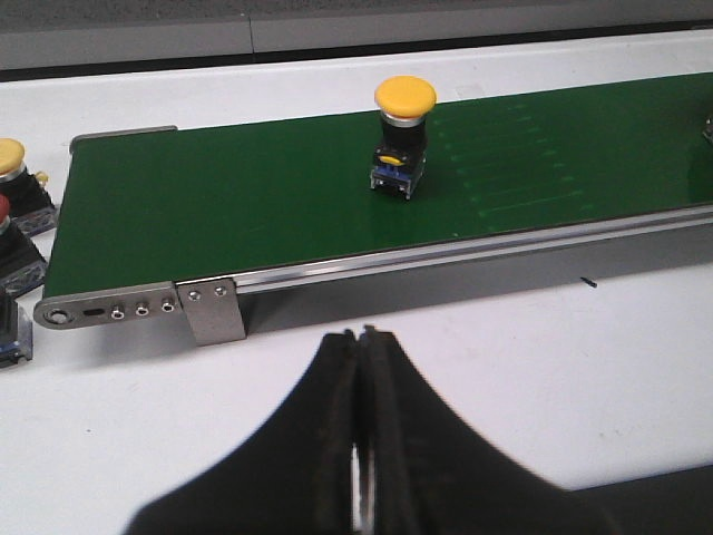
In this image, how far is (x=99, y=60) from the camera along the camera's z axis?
59.0 cm

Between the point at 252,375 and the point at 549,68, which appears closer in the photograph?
the point at 252,375

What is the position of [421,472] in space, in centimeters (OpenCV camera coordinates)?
(0.8, 2.8, 6.8)

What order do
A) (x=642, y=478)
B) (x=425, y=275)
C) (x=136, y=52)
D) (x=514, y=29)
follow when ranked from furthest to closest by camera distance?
(x=514, y=29)
(x=136, y=52)
(x=425, y=275)
(x=642, y=478)

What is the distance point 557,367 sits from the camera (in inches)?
14.77

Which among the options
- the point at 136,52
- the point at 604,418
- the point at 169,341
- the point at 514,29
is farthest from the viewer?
the point at 514,29

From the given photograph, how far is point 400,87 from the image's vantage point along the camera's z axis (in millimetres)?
337

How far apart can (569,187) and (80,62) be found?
51.2 centimetres

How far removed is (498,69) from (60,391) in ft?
1.73

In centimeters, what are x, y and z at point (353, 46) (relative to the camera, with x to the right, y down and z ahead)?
(-0.4, -22.6, 63.1)

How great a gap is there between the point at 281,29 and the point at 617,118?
35.6 centimetres

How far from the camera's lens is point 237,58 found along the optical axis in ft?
2.02

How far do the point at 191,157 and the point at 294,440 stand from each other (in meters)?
0.36

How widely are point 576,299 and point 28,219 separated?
0.43 metres

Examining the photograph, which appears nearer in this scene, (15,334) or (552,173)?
(15,334)

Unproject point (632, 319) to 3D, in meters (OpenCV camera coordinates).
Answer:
(0.200, 0.056, 0.401)

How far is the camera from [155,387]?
35.9 centimetres

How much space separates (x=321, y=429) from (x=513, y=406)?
1.010 ft

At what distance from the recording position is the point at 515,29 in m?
0.65

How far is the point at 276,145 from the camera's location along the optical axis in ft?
1.37

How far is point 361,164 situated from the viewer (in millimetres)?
405

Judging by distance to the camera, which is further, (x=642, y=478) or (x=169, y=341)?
(x=169, y=341)

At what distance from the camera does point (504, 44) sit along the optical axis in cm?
66.0
